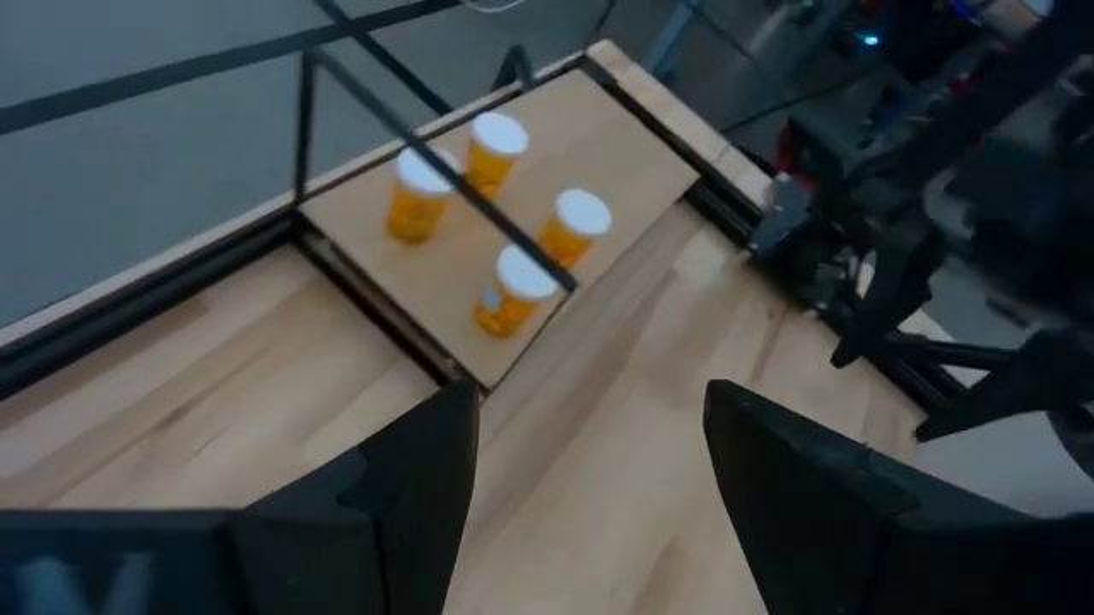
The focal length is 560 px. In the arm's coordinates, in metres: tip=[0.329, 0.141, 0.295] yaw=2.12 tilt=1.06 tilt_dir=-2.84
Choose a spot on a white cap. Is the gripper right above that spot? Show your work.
White cap: at (499, 134)
Going straight down, the gripper lands: below the image
Gap right in the image: about 0.016 m
Gap up in the image: about 0.329 m
Image right, in the arm's axes = (cos(yaw), sin(yaw)) = (cos(2.12), sin(2.12)) = (-0.522, 0.853)
Image up, in the arm's axes = (-sin(yaw), cos(yaw)) = (-0.853, -0.522)
Move = gap right * image right + gap up * image up = 0.016 * (-0.522, 0.853) + 0.329 * (-0.853, -0.522) = (-0.289, -0.158) m
Goal = tip + move = (0.329, 0.141) + (-0.289, -0.158) = (0.040, -0.017) m
Length of the move = sqrt((-0.289)^2 + (-0.158)^2) = 0.329 m
Lined up (within 0.02 m)? 0.329 >= 0.02, so no
